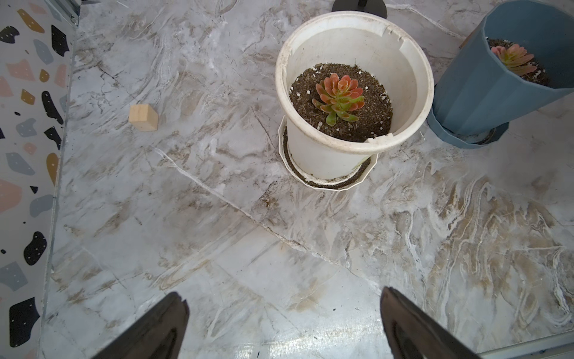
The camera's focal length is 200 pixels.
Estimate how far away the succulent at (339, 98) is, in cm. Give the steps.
True size: about 6.1 cm
Edge pixels: (326, 77), (354, 121)
Size in pixels = sqrt((354 - 326)^2 + (121 - 77)^2) = 52 px
Depth = focal length * true size / size in pixels = 200 * 6.1 / 52 = 23.5 cm
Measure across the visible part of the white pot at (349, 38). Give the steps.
True size: about 16.3 cm
Edge pixels: (281, 106), (432, 75)
Size in pixels = sqrt((432 - 281)^2 + (106 - 75)^2) = 154 px
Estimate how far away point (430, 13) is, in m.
0.423
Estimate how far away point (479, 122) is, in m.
0.291
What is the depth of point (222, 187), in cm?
32.5
